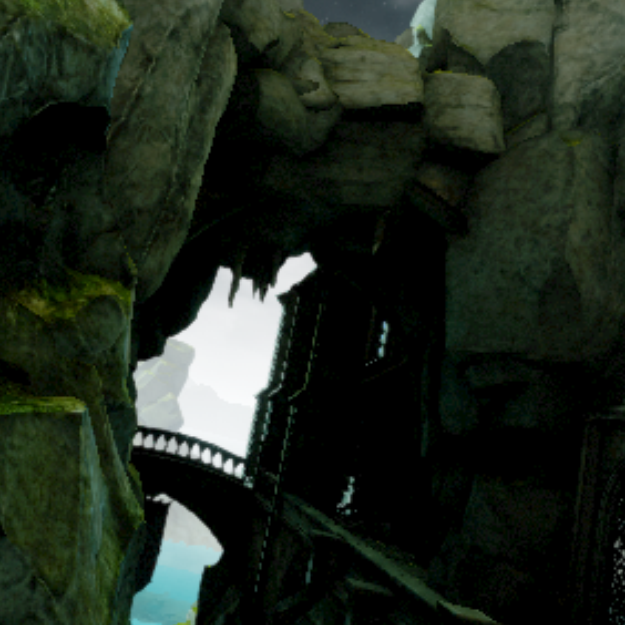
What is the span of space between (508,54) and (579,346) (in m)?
9.09

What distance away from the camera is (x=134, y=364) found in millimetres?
20796

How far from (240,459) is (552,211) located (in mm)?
27415

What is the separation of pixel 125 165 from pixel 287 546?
24607 millimetres

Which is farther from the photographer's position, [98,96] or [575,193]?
[575,193]

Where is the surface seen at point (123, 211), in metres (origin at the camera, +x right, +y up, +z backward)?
(-2.45, 1.30, -8.80)

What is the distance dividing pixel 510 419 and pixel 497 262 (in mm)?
4386

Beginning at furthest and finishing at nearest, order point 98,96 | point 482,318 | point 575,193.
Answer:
point 482,318, point 575,193, point 98,96

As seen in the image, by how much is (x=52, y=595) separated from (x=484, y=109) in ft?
66.5

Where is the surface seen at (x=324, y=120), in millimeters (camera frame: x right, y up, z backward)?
(253, 5489, -20267)

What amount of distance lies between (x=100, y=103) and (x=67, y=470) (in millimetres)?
3269

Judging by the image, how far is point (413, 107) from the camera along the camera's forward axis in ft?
67.1

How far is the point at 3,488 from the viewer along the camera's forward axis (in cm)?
374

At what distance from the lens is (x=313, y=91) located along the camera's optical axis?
65.4ft

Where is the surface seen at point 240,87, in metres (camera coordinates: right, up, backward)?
(-1.92, 5.93, -18.21)

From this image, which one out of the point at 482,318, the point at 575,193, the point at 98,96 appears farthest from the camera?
the point at 482,318

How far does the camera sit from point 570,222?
2010 centimetres

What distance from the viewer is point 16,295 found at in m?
5.85

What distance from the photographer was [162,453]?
136 feet

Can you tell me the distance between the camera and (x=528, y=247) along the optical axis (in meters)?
20.6

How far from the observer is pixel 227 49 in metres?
11.1

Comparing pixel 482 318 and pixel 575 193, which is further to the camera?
pixel 482 318
